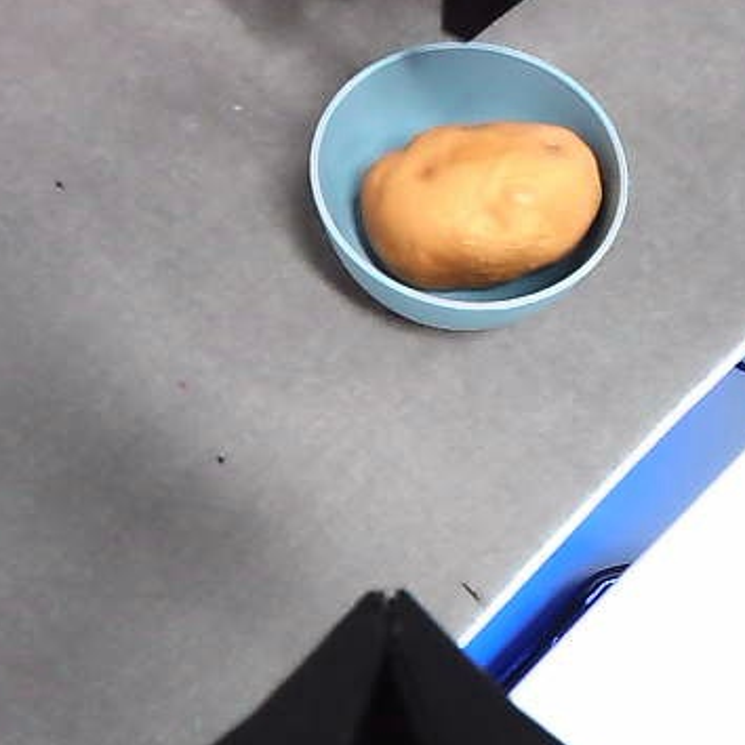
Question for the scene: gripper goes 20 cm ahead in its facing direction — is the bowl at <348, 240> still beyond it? Yes
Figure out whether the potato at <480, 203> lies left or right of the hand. right
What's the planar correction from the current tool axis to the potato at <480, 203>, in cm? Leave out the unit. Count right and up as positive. [3.4, 2.7]
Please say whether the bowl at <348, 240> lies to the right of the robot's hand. No
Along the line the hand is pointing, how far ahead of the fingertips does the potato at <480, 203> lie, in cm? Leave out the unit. 25.3
